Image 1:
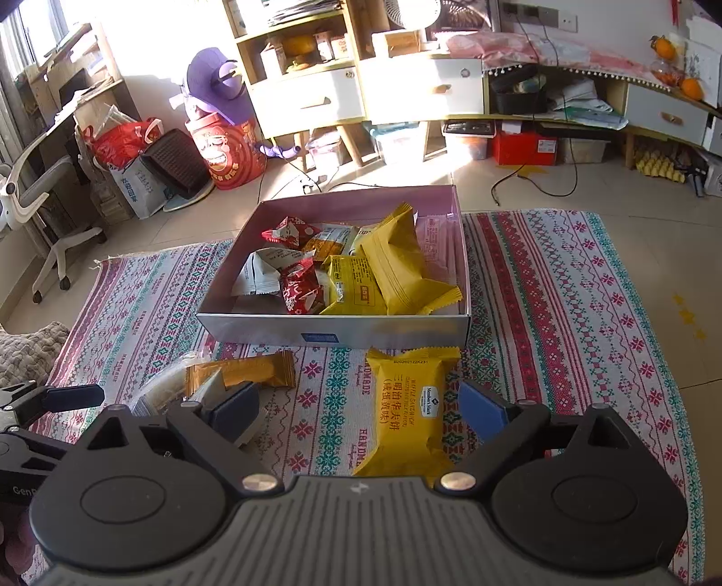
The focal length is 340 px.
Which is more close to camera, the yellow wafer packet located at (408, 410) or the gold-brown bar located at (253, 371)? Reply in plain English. The yellow wafer packet, I think.
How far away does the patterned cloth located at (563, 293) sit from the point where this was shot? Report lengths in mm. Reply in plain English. Its depth is about 292 mm.
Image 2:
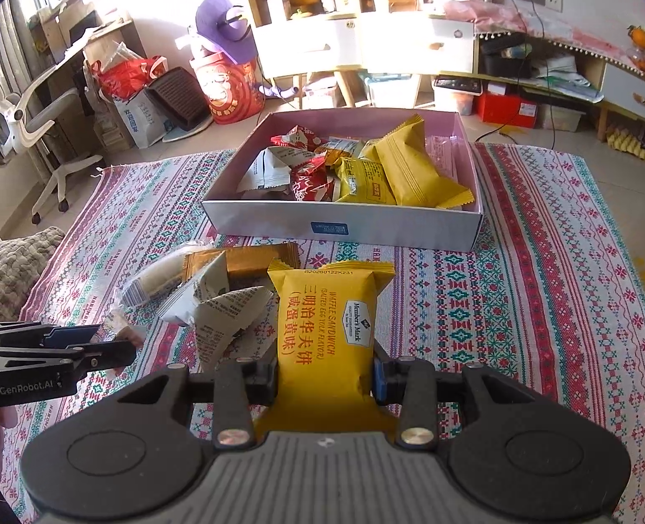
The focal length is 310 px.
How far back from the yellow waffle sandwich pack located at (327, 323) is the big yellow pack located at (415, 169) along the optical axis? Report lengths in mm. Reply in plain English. Close to 131 mm.
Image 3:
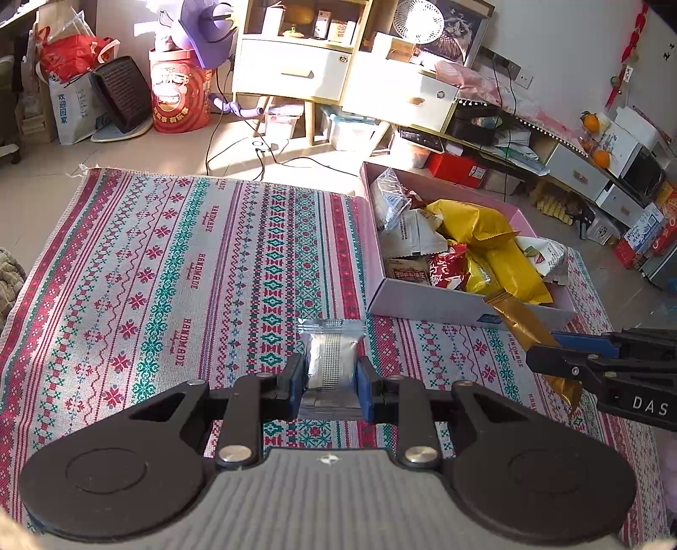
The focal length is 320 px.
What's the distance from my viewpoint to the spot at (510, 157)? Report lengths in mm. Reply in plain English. It's roughly 1047 mm from the lens.
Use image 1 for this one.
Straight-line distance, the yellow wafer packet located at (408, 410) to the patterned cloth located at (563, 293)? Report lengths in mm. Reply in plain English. Close to 209 mm.
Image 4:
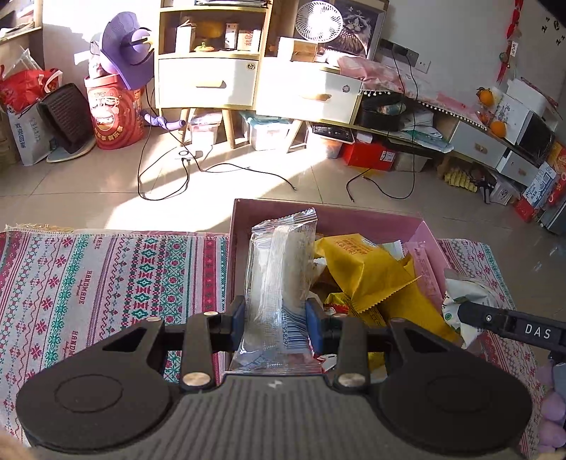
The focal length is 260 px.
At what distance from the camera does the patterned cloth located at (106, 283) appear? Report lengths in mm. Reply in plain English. Its depth is about 232 mm.
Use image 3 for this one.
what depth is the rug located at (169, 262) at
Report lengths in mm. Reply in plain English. Depth: 259 mm.
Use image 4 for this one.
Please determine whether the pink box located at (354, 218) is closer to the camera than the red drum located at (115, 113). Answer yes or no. yes
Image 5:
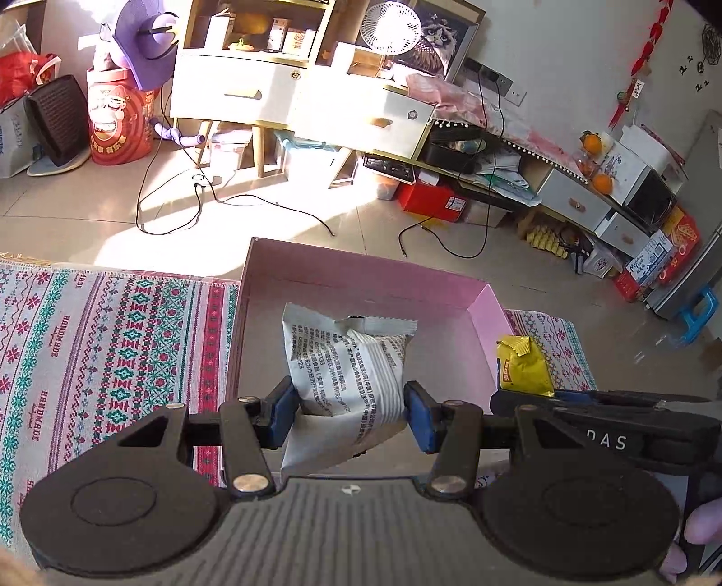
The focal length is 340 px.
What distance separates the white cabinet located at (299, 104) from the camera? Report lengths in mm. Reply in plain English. About 830 mm from the camera.
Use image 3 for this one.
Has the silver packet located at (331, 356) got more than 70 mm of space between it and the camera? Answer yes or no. yes
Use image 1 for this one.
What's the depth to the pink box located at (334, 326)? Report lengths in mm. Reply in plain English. Its depth is about 275 mm.
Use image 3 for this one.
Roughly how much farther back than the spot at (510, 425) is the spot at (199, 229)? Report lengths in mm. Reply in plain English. That's about 228 mm.
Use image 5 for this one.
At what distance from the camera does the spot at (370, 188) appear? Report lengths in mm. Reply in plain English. About 1132 mm.
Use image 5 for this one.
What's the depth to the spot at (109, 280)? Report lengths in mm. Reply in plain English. It's 249 mm away.
